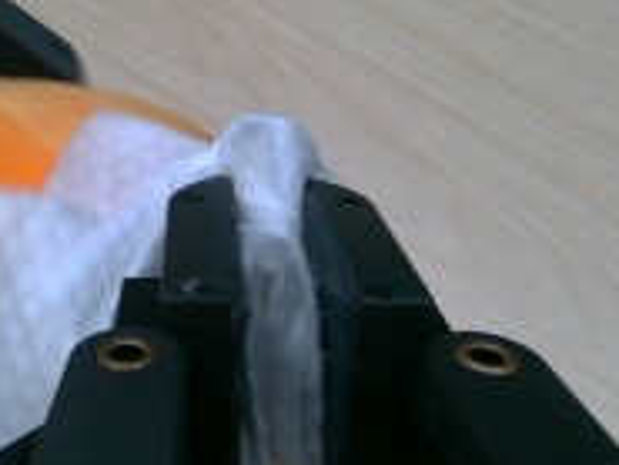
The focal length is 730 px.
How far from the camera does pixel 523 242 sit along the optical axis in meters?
0.255

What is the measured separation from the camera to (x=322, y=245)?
3.56 inches

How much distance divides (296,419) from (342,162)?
0.637ft

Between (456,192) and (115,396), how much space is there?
0.219 metres

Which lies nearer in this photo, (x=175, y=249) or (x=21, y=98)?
(x=175, y=249)

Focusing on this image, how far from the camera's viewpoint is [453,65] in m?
0.312

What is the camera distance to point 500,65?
31.2 centimetres

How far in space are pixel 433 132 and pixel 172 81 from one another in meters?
0.108

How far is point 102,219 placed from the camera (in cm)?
11.5

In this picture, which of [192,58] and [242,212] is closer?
[242,212]

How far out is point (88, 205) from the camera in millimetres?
116

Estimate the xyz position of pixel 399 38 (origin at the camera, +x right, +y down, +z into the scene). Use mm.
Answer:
(38, -85, 323)

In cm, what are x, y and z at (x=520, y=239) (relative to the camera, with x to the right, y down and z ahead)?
(6.8, 0.2, 25.6)

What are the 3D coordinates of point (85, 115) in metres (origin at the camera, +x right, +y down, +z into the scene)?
(-0.045, -0.024, 0.141)

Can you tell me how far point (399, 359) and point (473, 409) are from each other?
0.046ft

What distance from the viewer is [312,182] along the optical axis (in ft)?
0.379

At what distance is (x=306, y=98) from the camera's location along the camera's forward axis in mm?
297

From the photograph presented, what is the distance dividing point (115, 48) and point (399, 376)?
275 millimetres

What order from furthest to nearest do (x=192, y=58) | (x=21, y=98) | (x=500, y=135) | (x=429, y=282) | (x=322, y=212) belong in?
(x=192, y=58)
(x=500, y=135)
(x=429, y=282)
(x=21, y=98)
(x=322, y=212)

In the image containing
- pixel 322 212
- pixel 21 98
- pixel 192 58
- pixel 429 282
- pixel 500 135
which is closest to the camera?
pixel 322 212

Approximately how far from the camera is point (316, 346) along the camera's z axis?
87 millimetres

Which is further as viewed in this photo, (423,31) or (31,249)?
(423,31)

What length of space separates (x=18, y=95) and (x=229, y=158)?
55 mm
